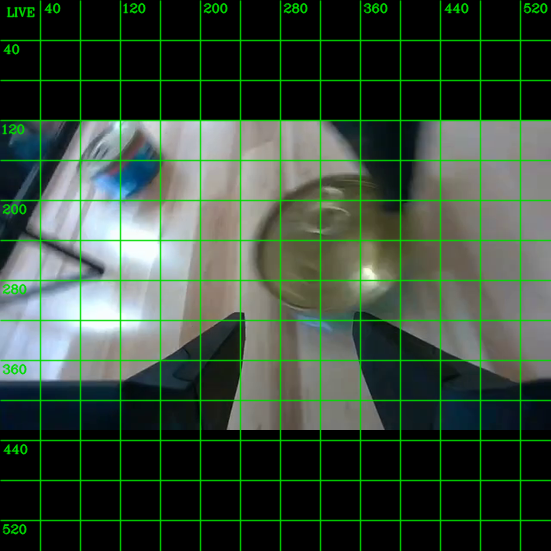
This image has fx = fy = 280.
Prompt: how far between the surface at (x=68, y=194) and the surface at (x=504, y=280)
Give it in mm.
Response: ~502 millimeters

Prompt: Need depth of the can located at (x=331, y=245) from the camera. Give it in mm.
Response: ~168 millimeters

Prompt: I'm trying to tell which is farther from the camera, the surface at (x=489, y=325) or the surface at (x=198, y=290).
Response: the surface at (x=198, y=290)

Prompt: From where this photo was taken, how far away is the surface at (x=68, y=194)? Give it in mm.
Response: ~395 millimeters

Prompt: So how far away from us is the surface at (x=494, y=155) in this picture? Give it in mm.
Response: ~172 millimeters

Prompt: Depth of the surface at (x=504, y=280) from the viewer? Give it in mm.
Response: ~139 millimeters

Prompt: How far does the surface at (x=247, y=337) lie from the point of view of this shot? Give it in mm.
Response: ~179 millimeters

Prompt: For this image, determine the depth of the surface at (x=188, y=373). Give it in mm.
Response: ~60 millimeters

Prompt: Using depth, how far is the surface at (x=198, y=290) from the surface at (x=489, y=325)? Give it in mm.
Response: ~182 millimeters

